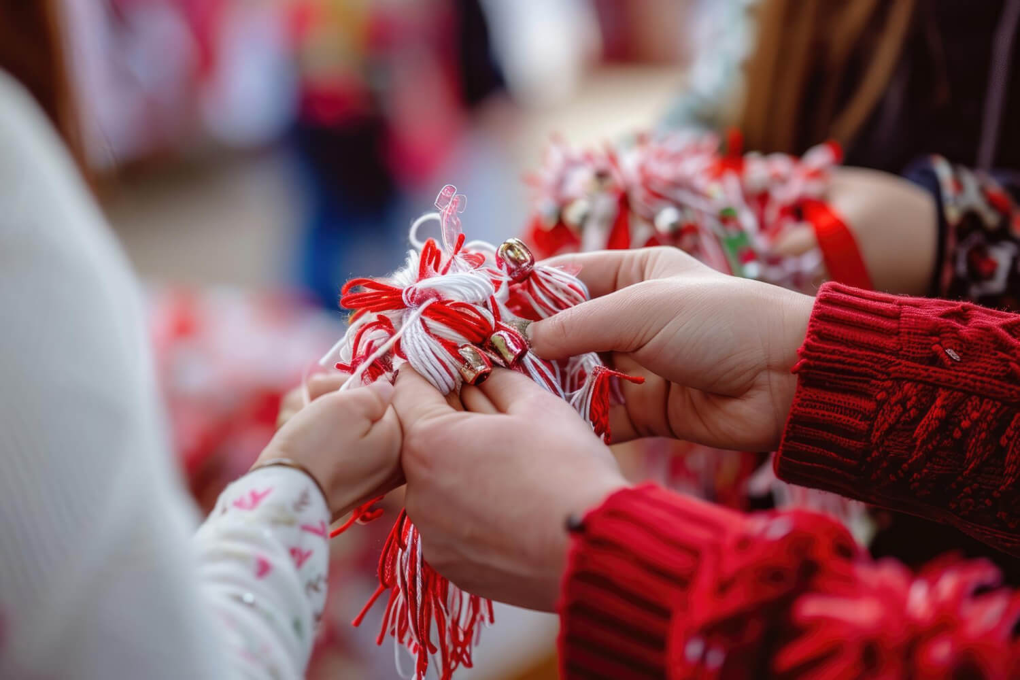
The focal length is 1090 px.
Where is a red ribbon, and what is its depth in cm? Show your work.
Location: (836, 245)
Edge pixels: (809, 199), (866, 290)
Span in pixels = sqrt((866 - 809)^2 + (290 - 199)^2) = 107 px
Real span: about 6.1 cm
Distance from the camera = focal length * real span / span in pixels = 1090 * 6.1 / 107 = 62.1 cm
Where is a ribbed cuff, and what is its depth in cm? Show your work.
Location: (838, 387)
Edge pixels: (812, 485), (865, 292)
Span in pixels = sqrt((865 - 812)^2 + (485 - 292)^2) = 200 px
Real span: about 8.9 cm
Distance from the camera = focal length * real span / span in pixels = 1090 * 8.9 / 200 = 48.5 cm
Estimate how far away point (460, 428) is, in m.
0.453
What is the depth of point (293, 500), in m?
0.427
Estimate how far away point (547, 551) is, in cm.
41.5
